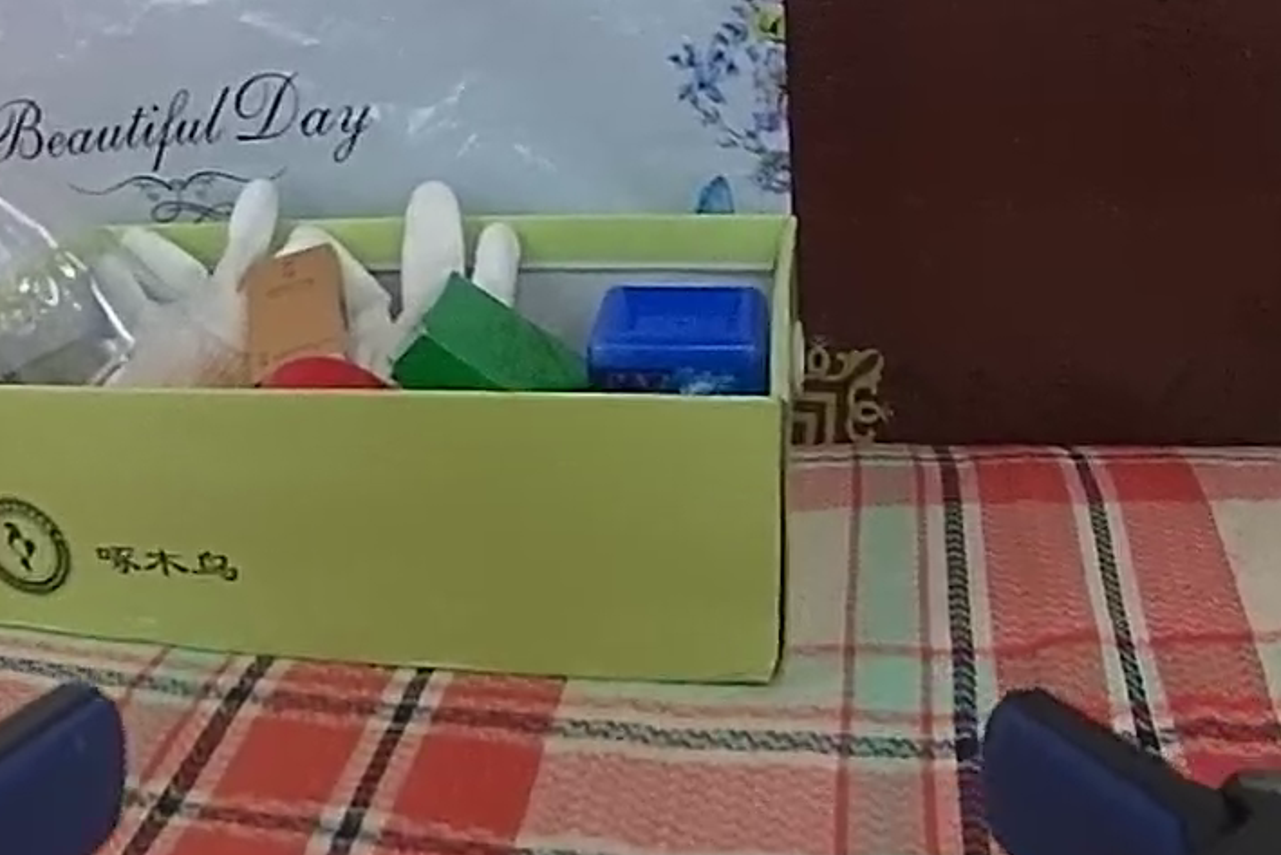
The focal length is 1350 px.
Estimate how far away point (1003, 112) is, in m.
0.460
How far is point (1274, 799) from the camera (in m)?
0.082
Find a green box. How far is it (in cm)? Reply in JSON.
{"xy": [297, 523], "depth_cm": 36.8}
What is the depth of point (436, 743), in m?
0.351
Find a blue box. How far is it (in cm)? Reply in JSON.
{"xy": [658, 335], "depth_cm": 40.0}
